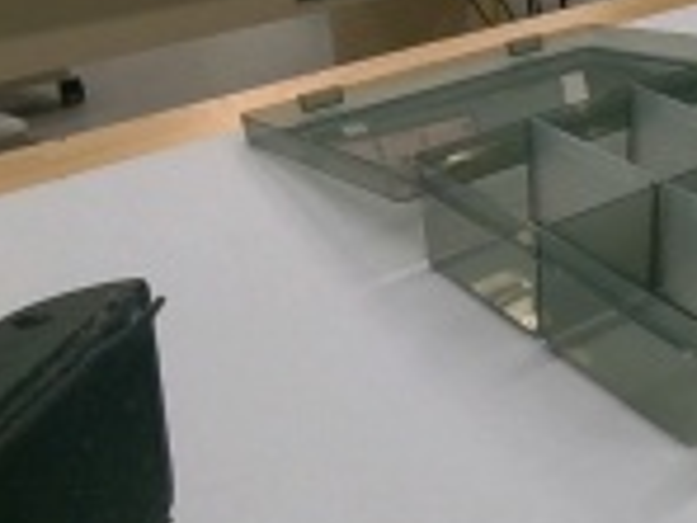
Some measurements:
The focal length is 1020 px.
(1) is the spot at x=379, y=379 behind the spot at x=16, y=511 depth-wise
Solution: Yes.
(2) Tell me the distance from the camera to the spot at x=383, y=346. Measure in cm. No need to be exact. Number only.
Solution: 31
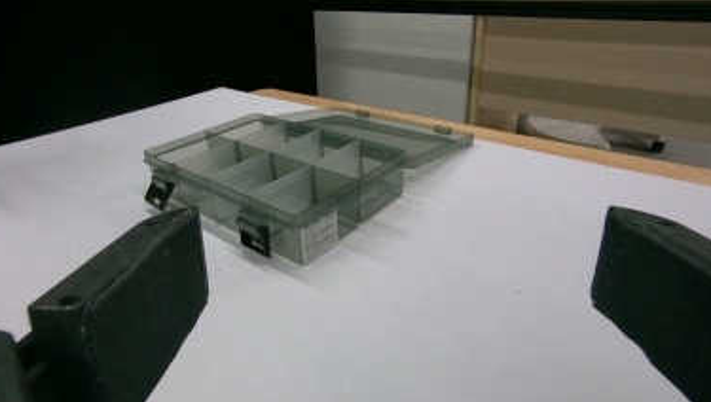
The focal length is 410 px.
(3) is the spot at x=234, y=376 behind the spot at x=577, y=76 depth-wise
Solution: No.
(4) Tell me the distance from the camera to the spot at x=272, y=97. Measure in cm. No need to be exact. Number only.
Solution: 72
